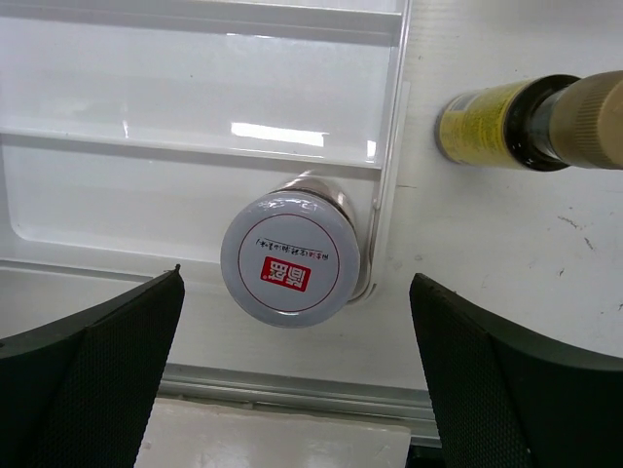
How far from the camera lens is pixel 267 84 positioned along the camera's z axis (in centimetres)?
24.0

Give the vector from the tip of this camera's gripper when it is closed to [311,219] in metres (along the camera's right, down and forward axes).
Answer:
(0.006, -0.025, 0.012)

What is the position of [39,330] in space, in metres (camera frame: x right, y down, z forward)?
(-0.066, 0.022, 0.091)

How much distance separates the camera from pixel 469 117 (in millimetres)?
187

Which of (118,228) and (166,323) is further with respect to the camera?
(118,228)

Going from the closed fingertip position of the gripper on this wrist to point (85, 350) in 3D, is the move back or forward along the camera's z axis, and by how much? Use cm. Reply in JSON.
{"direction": "back", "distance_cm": 6.3}

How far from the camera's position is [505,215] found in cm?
25.9

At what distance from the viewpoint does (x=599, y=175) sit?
0.815 feet

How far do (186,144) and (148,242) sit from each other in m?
0.08

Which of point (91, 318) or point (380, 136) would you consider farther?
point (380, 136)

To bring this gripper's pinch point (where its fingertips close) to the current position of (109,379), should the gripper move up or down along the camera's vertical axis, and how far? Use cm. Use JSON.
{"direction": "down", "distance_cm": 1.9}

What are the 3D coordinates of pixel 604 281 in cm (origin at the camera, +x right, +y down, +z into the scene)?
(20.7, 2.9, 26.7)

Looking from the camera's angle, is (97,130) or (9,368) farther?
(97,130)

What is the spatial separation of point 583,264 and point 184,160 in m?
0.28

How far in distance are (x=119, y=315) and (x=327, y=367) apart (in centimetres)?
22.1

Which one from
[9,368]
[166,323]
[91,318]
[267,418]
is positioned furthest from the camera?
[267,418]

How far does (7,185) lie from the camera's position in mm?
267

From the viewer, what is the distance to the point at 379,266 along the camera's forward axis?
0.812 feet

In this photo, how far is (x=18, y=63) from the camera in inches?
9.66

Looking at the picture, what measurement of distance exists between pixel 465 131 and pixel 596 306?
18.2 cm

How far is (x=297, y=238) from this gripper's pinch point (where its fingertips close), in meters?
0.02

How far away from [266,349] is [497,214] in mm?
196

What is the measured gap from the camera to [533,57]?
0.23m

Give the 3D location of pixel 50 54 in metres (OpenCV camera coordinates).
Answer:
(-0.169, -0.119, 0.243)

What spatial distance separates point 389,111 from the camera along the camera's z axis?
0.766ft

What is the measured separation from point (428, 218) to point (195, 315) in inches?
7.36

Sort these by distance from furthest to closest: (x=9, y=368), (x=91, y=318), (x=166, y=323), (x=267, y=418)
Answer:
(x=267, y=418) > (x=166, y=323) > (x=91, y=318) > (x=9, y=368)
